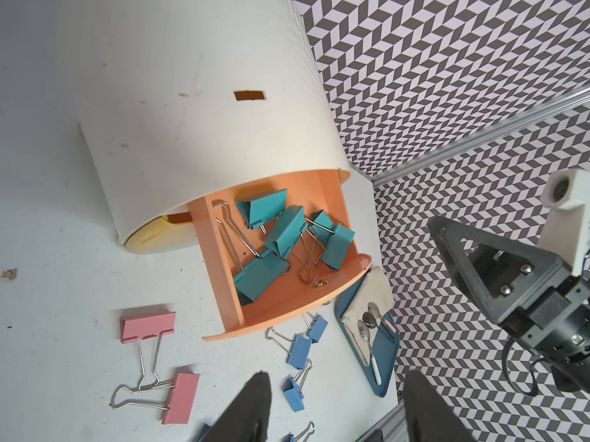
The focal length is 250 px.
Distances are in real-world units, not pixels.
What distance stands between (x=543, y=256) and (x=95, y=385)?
0.436 meters

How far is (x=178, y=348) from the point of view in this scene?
1.120 feet

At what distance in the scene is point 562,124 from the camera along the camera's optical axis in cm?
61.0

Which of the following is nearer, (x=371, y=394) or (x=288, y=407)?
(x=288, y=407)

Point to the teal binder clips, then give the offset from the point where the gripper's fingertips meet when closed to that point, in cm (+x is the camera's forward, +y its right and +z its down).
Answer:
[284, 229], offset (16.1, -2.0, -4.6)

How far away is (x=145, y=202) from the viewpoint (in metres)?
0.194

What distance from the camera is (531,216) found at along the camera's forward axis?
62.0cm

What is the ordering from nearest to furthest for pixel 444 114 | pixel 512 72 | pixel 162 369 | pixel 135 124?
pixel 135 124 < pixel 162 369 < pixel 512 72 < pixel 444 114

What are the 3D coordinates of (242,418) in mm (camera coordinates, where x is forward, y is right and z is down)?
(68, -14, 51)

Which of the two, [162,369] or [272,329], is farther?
[272,329]

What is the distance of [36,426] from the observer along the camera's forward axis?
24.7 cm

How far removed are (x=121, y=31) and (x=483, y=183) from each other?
2.870ft

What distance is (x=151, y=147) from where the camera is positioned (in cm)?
18.7

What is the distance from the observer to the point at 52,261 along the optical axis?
0.285m

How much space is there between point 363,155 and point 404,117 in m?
0.178

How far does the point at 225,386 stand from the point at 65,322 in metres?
0.209

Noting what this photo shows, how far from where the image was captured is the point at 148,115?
0.611 ft

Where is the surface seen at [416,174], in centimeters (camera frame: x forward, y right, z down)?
(86.4, 44.4, -15.6)
